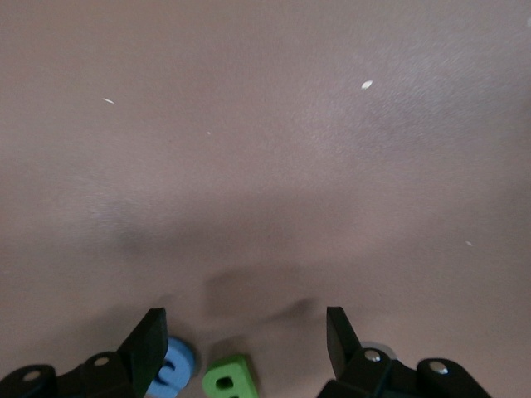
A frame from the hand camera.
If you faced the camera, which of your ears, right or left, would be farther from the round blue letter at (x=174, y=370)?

left

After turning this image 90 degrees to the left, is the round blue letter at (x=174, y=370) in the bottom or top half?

bottom

